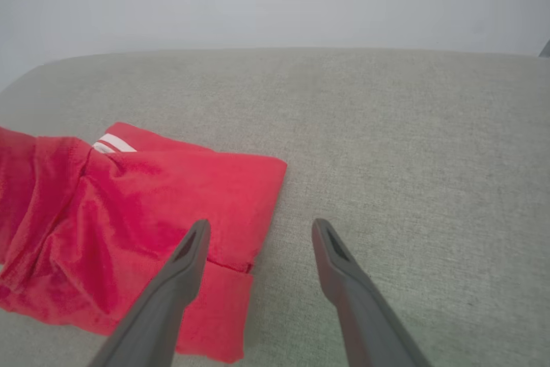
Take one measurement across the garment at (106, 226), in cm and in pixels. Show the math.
Real span: about 18.1 cm
Edges: (84, 329), (129, 125)
Span in the image = sqrt((129 - 84)^2 + (329 - 125)^2) = 209 px
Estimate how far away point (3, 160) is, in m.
0.156
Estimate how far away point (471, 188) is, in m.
0.172
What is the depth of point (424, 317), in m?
0.139
